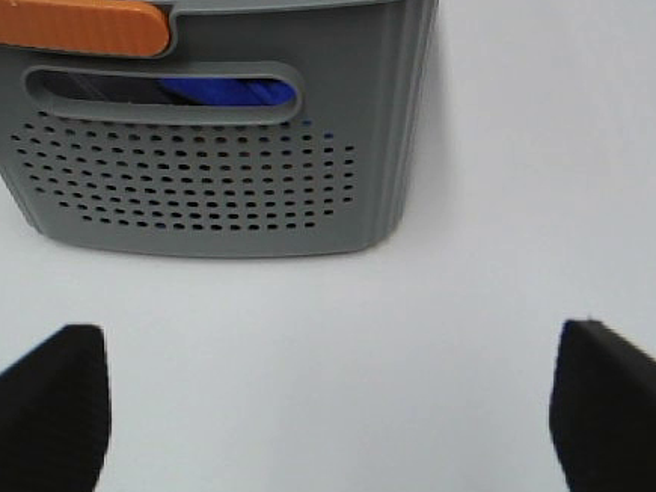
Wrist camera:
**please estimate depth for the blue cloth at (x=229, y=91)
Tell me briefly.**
Estimated at 0.431 m.

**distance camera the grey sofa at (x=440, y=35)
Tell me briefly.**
The camera can't see the grey sofa from here.

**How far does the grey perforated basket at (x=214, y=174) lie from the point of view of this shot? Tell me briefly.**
0.368 m or so.

